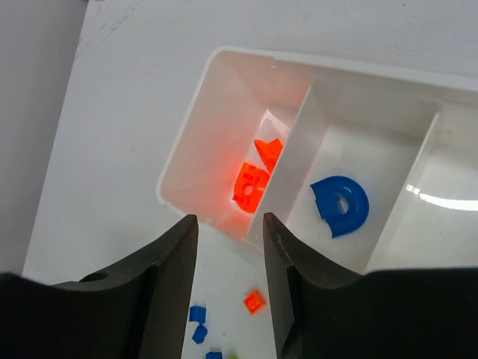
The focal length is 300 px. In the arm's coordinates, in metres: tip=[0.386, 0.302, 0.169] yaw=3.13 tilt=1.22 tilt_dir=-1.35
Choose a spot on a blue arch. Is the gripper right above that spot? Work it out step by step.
Blue arch: at (340, 204)
Where the gripper would land: (318, 238)
Gap right in the picture ≈ 0.026 m
Gap up in the picture ≈ 0.025 m
Picture right, in the arm's axes = (cos(yaw), sin(yaw)) = (cos(3.13), sin(3.13)) = (-1.000, 0.012)
Picture up, in the arm's axes = (-sin(yaw), cos(yaw)) = (-0.012, -1.000)
Move = gap right * picture right + gap up * picture up = 0.026 * (-1.000, 0.012) + 0.025 * (-0.012, -1.000) = (-0.026, -0.025) m
New position = tip + move = (0.386, 0.302) + (-0.026, -0.025) = (0.360, 0.277) m
Distance to move = sqrt((-0.026)^2 + (-0.025)^2) = 0.036 m
Lined up (within 0.02 m)? 0.036 >= 0.02, so no
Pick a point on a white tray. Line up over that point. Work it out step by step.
White tray: at (358, 67)
Where the gripper would land: (318, 238)
Gap right in the picture ≈ 0.064 m
Gap up in the picture ≈ 0.092 m
Picture right, in the arm's axes = (cos(yaw), sin(yaw)) = (cos(3.13), sin(3.13)) = (-1.000, 0.012)
Picture up, in the arm's axes = (-sin(yaw), cos(yaw)) = (-0.012, -1.000)
Move = gap right * picture right + gap up * picture up = 0.064 * (-1.000, 0.012) + 0.092 * (-0.012, -1.000) = (-0.065, -0.091) m
New position = tip + move = (0.386, 0.302) + (-0.065, -0.091) = (0.321, 0.211) m
Distance to move = sqrt((-0.065)^2 + (-0.091)^2) = 0.112 m
Lined up to begin with (within 0.02 m)? 0.112 >= 0.02, so no
